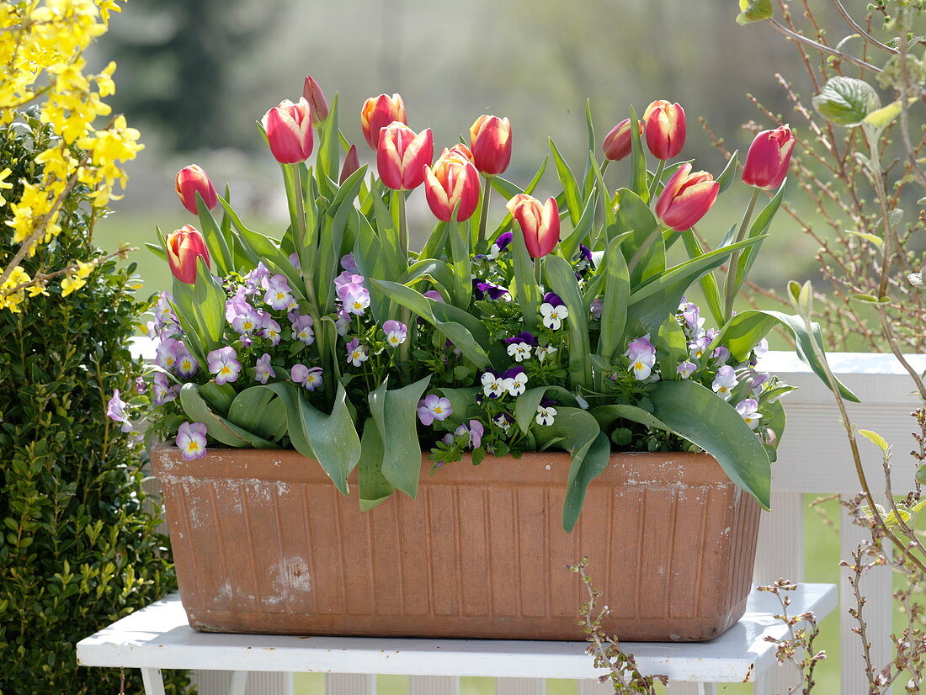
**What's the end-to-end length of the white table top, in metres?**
0.63

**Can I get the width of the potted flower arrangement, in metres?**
0.61

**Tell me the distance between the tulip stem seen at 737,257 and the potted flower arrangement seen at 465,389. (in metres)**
0.26

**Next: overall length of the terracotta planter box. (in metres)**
0.49

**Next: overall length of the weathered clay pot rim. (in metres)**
0.47

